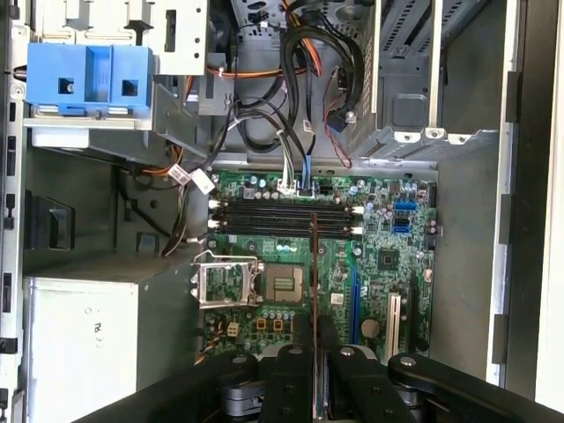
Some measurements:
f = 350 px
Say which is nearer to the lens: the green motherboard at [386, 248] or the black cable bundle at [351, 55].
The closer one is the black cable bundle.

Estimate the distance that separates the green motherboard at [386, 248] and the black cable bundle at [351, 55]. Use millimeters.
Roughly 193 mm in a straight line.

